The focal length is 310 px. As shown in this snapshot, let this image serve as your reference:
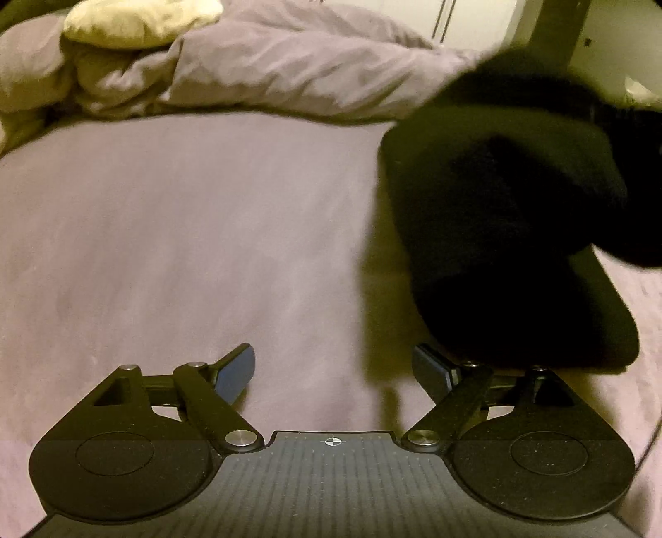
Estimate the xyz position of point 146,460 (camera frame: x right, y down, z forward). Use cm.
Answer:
(-3.8, 3.9, 4.7)

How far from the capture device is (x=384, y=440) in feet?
0.203

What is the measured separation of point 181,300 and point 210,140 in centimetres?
25.2

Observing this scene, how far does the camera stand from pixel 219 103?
16.47 inches

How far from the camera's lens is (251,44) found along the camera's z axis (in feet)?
1.262

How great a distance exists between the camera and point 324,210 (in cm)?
29.4

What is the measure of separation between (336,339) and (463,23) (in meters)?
2.162

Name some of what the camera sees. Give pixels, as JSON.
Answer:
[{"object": "sock", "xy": [505, 232]}]

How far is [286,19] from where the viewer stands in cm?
55.1

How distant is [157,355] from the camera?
0.564ft

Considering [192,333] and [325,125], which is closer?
[192,333]

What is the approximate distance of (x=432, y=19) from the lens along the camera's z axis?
137.3 cm

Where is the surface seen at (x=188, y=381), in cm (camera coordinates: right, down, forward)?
(-4.5, 3.4, 8.6)

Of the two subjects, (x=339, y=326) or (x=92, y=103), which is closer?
(x=339, y=326)

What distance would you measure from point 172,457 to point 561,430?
0.088m

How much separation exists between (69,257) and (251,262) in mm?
174

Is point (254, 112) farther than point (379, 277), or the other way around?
point (254, 112)

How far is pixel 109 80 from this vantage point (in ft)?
1.087
